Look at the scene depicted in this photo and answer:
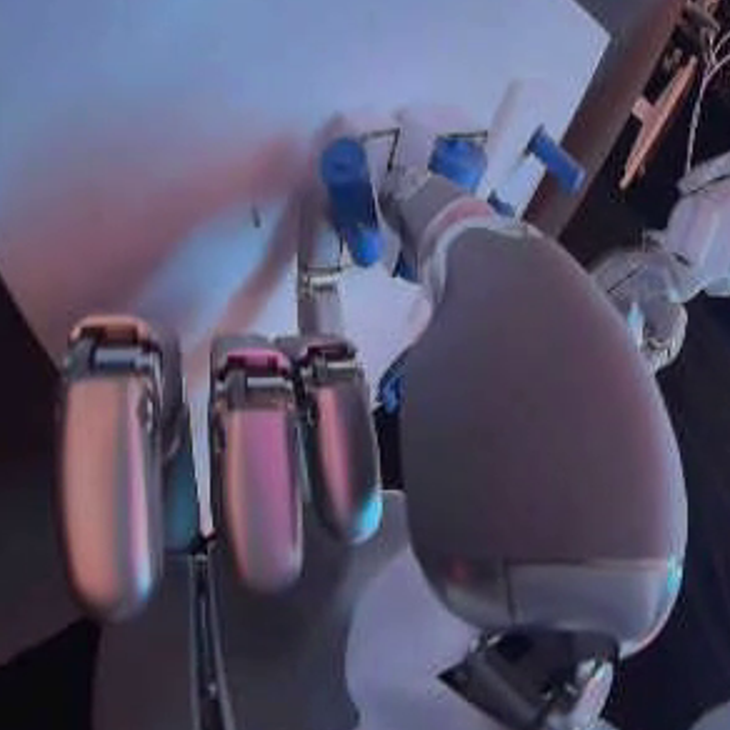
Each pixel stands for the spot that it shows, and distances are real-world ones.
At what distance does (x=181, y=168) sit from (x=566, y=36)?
9.29 inches

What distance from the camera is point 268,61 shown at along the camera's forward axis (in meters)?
0.076

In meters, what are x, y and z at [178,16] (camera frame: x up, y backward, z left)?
(0.063, -0.053, 0.045)

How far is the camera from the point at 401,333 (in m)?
0.300

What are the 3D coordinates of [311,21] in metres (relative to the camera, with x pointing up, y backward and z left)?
(0.078, -0.074, 0.017)

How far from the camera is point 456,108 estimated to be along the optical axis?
0.456 ft

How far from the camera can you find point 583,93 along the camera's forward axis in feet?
0.746

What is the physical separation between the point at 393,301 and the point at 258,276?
0.125 meters

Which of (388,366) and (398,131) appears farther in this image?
(388,366)

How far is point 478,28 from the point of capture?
0.110 meters

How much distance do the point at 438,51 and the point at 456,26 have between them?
12 millimetres

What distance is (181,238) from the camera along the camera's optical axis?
0.321 feet

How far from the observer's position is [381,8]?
0.082 meters

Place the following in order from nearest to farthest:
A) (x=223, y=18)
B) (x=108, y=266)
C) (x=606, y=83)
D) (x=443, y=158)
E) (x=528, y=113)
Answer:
(x=223, y=18)
(x=108, y=266)
(x=443, y=158)
(x=528, y=113)
(x=606, y=83)

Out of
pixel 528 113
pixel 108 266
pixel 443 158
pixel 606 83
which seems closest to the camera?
pixel 108 266

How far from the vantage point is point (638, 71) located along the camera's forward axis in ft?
1.013

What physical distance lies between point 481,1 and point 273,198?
0.360 feet

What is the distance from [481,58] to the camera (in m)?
0.124

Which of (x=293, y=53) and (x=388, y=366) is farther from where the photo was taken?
(x=388, y=366)

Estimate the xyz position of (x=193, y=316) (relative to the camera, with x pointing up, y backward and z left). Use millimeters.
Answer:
(14, -124, 69)

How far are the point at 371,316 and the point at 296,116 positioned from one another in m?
0.145

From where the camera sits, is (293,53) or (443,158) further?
(443,158)

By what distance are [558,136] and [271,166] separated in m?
0.279
